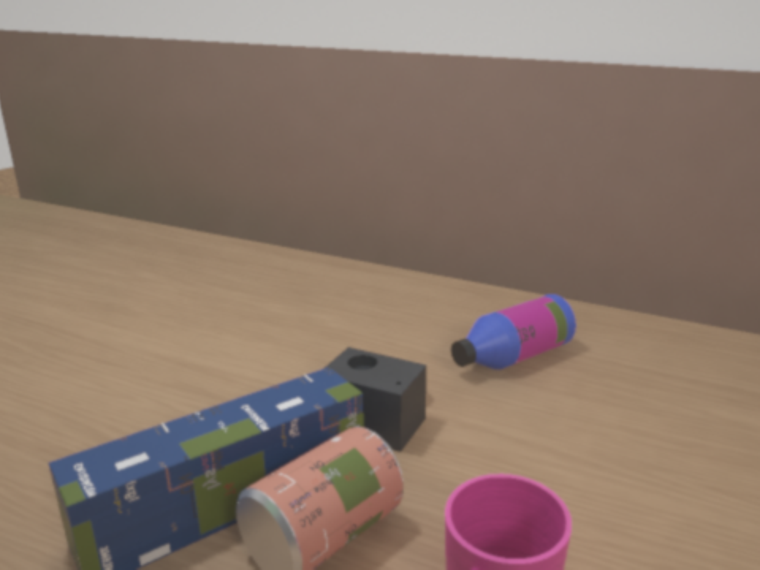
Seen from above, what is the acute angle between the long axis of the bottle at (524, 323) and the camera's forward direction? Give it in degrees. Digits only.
57
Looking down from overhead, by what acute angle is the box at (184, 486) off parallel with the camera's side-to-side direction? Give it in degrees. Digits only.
35
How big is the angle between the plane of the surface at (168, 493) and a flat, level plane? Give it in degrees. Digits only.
90
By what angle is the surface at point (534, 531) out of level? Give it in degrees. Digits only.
87
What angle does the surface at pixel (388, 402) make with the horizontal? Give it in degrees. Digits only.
90
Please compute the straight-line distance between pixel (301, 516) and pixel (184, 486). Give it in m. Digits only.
0.101
